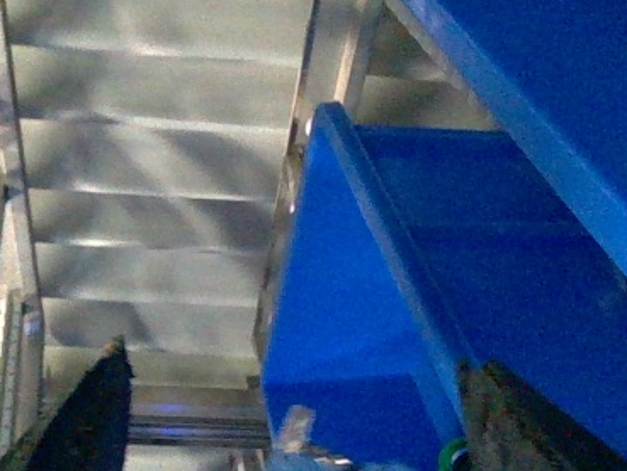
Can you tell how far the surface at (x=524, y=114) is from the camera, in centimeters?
About 25.8 cm from the camera.

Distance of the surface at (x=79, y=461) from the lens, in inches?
Its depth is about 2.9 in.

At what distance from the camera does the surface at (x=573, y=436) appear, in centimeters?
Estimated at 8.2 cm.

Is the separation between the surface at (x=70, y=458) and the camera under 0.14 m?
Yes

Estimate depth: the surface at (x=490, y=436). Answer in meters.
Roughly 0.090 m.

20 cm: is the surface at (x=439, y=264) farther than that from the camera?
Yes

